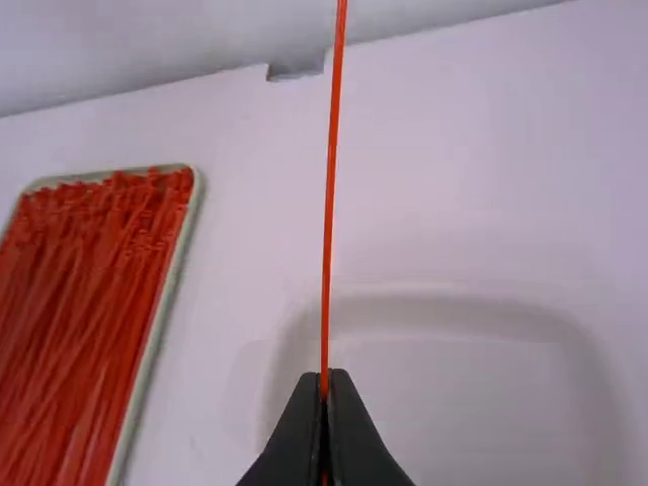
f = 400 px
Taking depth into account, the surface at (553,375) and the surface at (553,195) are 12.0 cm apart.
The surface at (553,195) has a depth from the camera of 27.0 cm.
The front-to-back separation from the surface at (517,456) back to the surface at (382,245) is 8.2 cm.
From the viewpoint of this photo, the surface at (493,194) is 28.5 cm away.
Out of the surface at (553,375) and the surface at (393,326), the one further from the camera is the surface at (393,326).
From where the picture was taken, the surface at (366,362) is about 26.5 cm away.
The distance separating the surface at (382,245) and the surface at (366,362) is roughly 8.7 cm.
